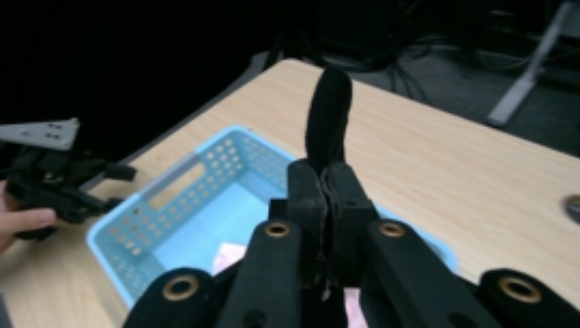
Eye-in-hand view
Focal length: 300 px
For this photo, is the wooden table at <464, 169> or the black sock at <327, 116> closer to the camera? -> The black sock
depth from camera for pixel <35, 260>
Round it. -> 0.39 metres
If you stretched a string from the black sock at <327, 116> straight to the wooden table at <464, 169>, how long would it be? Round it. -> 0.37 metres
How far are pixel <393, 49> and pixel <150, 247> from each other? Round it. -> 1.64 metres
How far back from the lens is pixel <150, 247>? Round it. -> 0.36 metres
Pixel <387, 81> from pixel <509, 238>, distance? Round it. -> 1.39 metres
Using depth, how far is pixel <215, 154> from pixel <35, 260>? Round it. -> 0.28 metres
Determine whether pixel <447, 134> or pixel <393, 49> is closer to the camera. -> Pixel <447, 134>
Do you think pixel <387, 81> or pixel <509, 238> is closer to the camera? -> Pixel <509, 238>
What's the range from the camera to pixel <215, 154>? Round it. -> 0.38 metres
